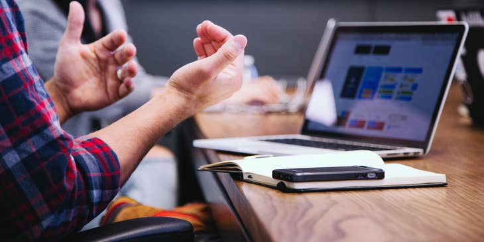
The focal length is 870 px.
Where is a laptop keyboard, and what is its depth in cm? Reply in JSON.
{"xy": [324, 144], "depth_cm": 116.4}
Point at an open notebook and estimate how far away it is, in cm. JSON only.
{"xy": [323, 160], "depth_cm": 93.8}
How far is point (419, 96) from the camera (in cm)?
114.0
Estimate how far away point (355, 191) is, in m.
0.896
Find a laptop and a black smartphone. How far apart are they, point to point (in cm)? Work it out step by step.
Laptop: pixel (370, 92), depth ~ 120.9 cm
Black smartphone: pixel (328, 174), depth ~ 89.4 cm
Difference in the image plane ~ 13.0 cm
Depth difference = 120.9 - 89.4 = 31.5 cm
Distance = sqrt(difference in the image plane**2 + depth difference**2) = sqrt(13.0**2 + 31.5**2) = 34.1 cm
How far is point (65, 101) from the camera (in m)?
1.290
